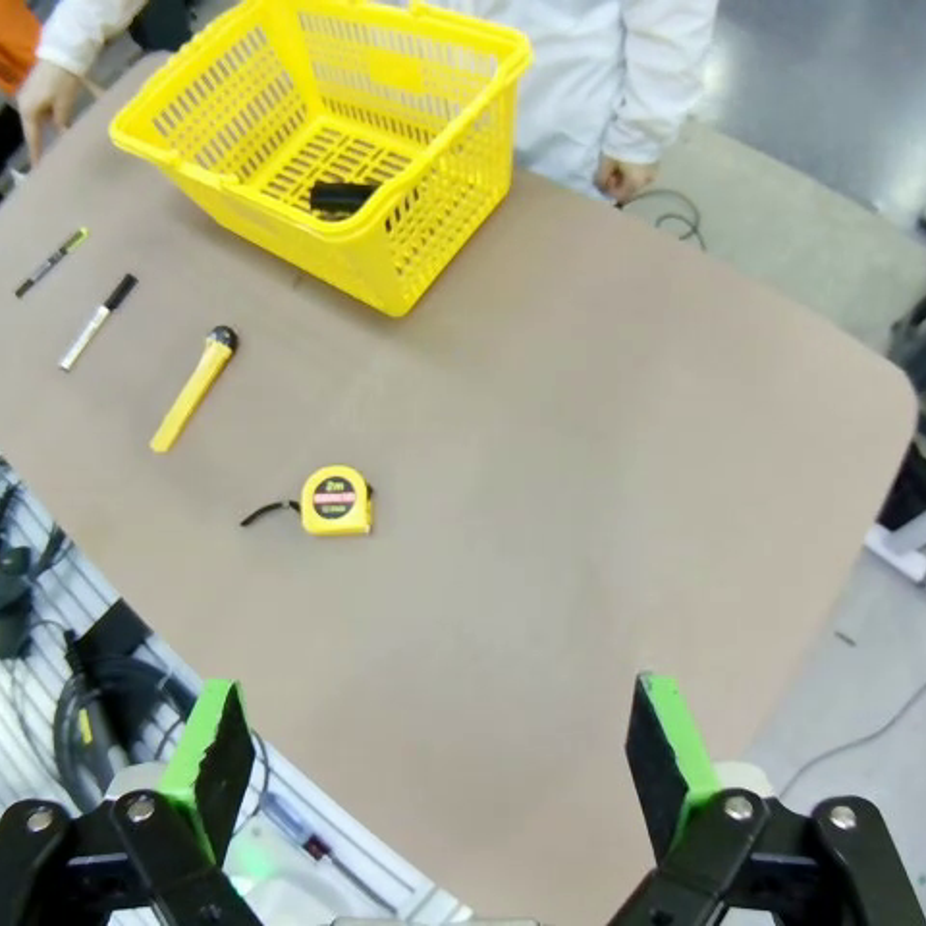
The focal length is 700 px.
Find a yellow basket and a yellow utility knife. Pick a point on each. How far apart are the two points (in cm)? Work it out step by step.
Yellow basket: at (292, 95), depth ≈ 72.2 cm
Yellow utility knife: at (220, 346), depth ≈ 67.7 cm
Offset across the image ≈ 31.5 cm
Depth offset = 72.2 - 67.7 = 4.5 cm
Straight-line distance = √(offset across the image² + depth offset²) = √(31.5² + 4.5²) = 31.8 cm
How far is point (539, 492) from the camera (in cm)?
57.8
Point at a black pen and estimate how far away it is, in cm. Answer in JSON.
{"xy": [70, 245], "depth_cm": 81.1}
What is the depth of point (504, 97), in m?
0.513
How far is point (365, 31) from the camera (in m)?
0.603
